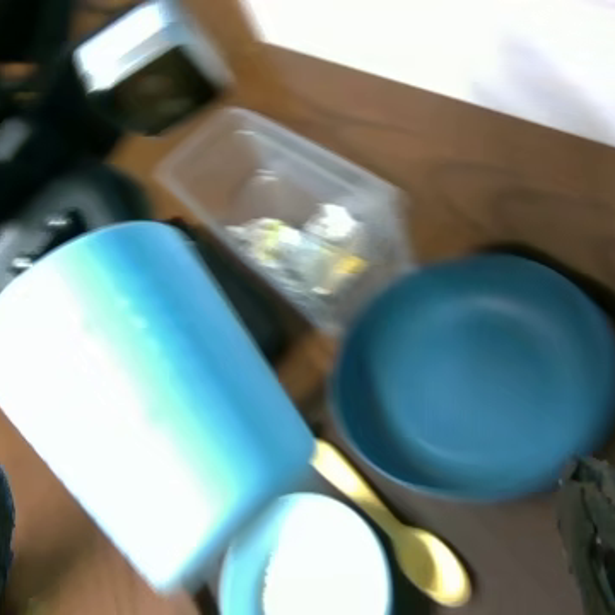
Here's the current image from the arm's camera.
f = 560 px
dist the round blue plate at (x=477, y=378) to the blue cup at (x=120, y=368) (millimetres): 375
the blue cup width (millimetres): 83
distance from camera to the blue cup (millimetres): 134
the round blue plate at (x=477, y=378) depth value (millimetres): 447
